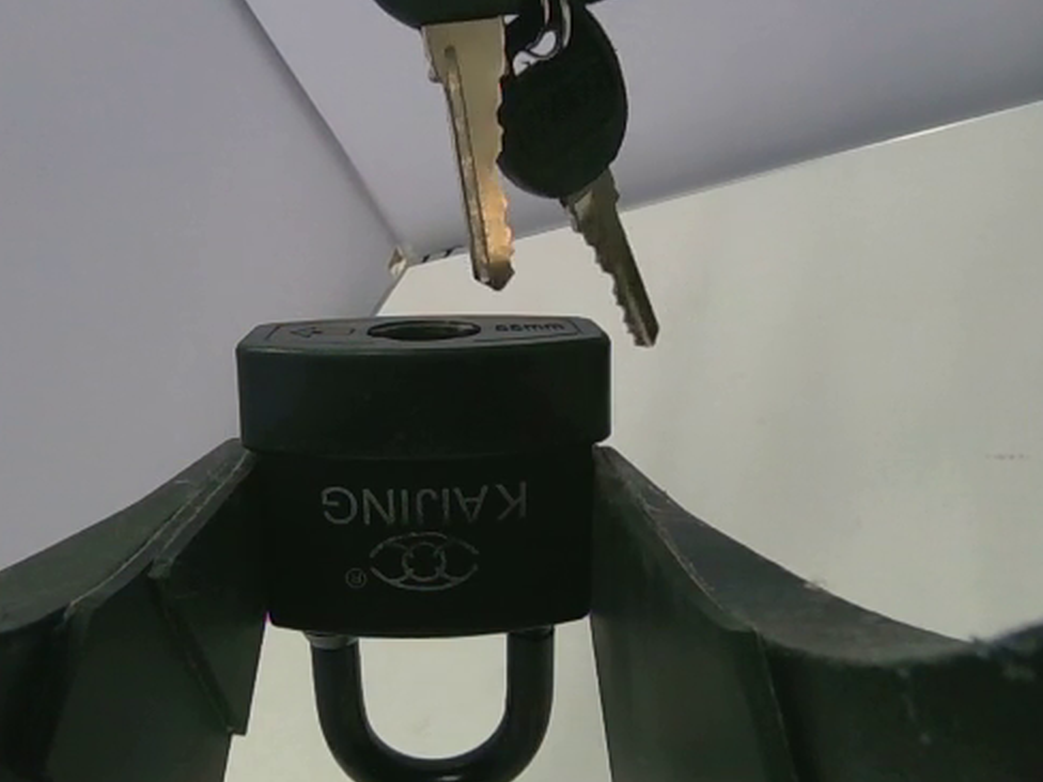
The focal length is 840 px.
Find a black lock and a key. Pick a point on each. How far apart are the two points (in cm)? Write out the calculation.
Black lock: at (426, 468), depth ≈ 11.8 cm
Key: at (563, 112), depth ≈ 12.9 cm
Gap in the image plane ≈ 5.8 cm
Depth gap = 12.9 - 11.8 = 1.1 cm
Total distance = sqrt(gap in the image plane^2 + depth gap^2) = sqrt(5.8^2 + 1.1^2) = 5.9 cm
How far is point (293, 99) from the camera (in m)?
0.80
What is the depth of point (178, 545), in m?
0.10
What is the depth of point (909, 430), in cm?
38.6
